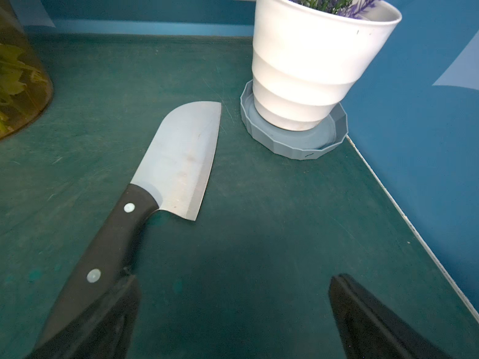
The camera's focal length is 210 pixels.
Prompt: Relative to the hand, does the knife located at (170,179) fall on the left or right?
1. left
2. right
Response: 1. left

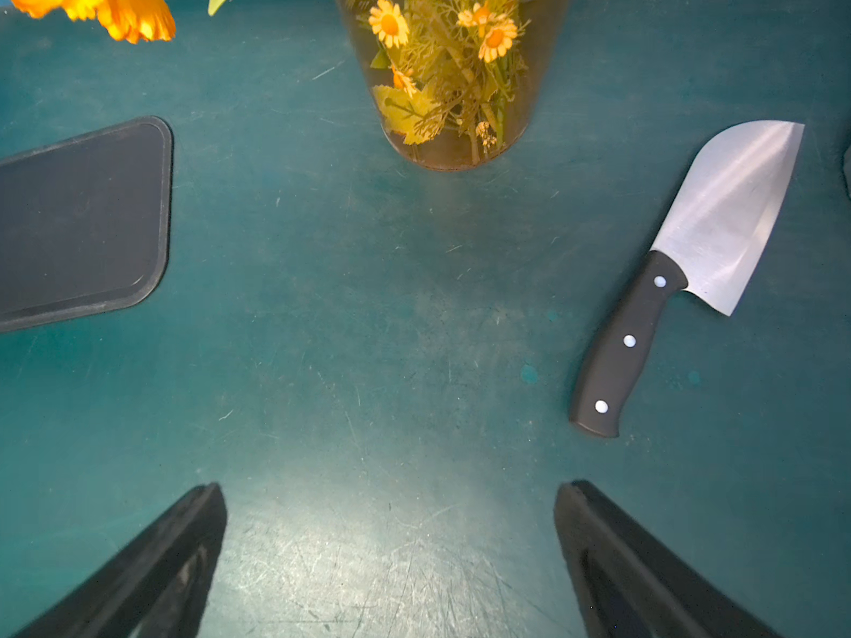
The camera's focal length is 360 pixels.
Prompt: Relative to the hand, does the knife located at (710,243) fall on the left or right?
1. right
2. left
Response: 1. right

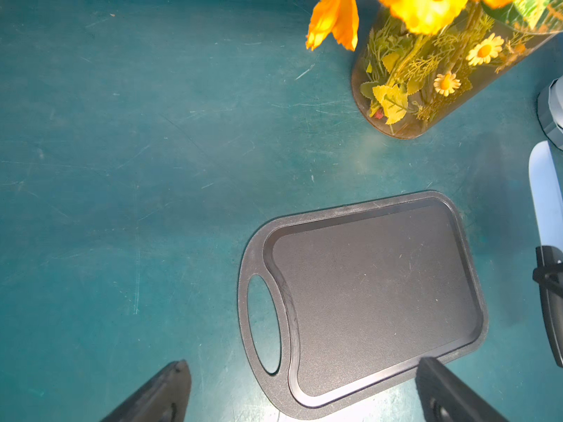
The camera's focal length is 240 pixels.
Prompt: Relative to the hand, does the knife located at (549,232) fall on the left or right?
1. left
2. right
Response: 2. right

